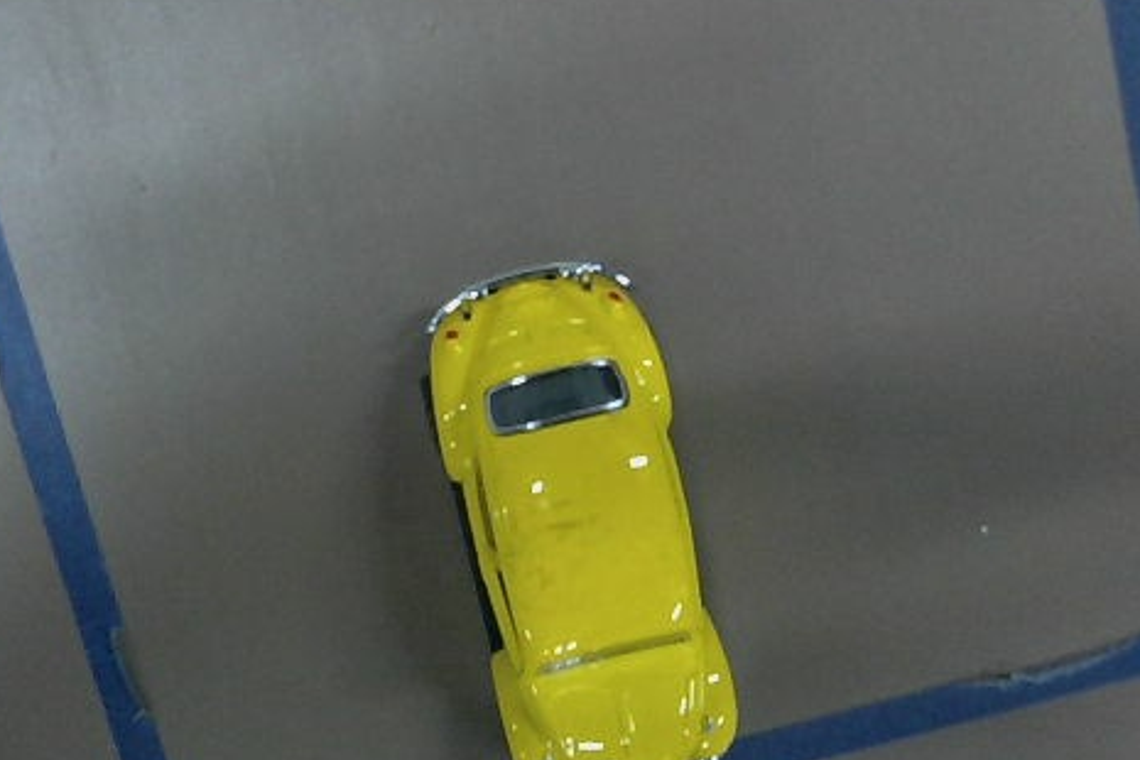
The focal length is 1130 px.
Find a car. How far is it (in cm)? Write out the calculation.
Position in the image: (550, 403)
Endpoints: (469, 555), (687, 508)
Size in pixels = √((687 − 469)² + (555 − 508)²) = 223 px
Physical size ≈ 4.2 cm
Depth = focal length × physical size ÷ size in pixels = 1130 × 4.2 ÷ 223 = 21.3 cm
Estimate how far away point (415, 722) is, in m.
0.245
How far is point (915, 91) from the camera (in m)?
0.223
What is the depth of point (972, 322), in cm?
23.1
